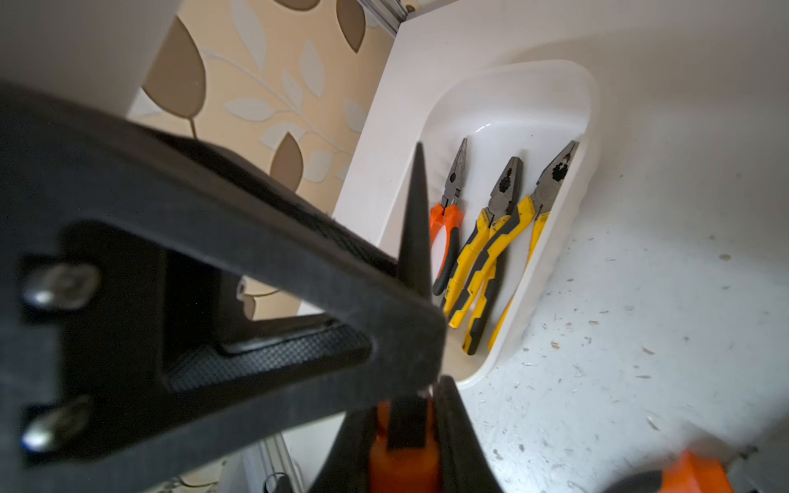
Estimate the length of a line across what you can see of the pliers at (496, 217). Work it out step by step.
Real size: about 15.1 cm
Opposite edges: (459, 325), (518, 157)
Size in pixels = sqrt((518 - 459)^2 + (325 - 157)^2) = 178 px
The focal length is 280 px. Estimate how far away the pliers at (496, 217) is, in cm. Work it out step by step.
Depth = focal length * real size / size in pixels = 280 * 15.1 / 178 = 23.8 cm
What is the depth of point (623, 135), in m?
0.21
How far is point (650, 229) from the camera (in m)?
0.19
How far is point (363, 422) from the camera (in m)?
0.07
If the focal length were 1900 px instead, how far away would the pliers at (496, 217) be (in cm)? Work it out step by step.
Depth = focal length * real size / size in pixels = 1900 * 15.1 / 178 = 161.2 cm
